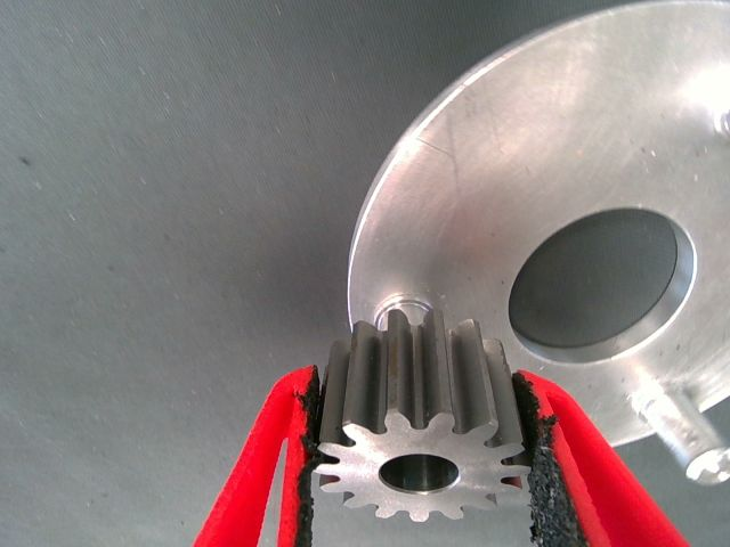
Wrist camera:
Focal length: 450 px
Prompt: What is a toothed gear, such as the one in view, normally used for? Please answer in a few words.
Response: Transmitting rotational motion in machinery.

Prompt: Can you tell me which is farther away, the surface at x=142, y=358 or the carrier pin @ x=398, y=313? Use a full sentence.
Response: Between the surface at x=142, y=358 and the carrier pin @ x=398, y=313, the one lying at greater depth is the surface at x=142, y=358.

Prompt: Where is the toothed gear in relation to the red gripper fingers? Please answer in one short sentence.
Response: The toothed gear is held between the two red gripper fingers.

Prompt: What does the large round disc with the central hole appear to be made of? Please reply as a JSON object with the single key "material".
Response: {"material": "metal"}

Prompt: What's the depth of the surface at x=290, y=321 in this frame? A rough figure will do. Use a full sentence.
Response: The distance from the camera to the surface at x=290, y=321 comes out to 5 inches.

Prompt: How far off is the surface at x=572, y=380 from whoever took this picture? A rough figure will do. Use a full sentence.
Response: From the viewpoint of this photo, the surface at x=572, y=380 is 5 inches away.

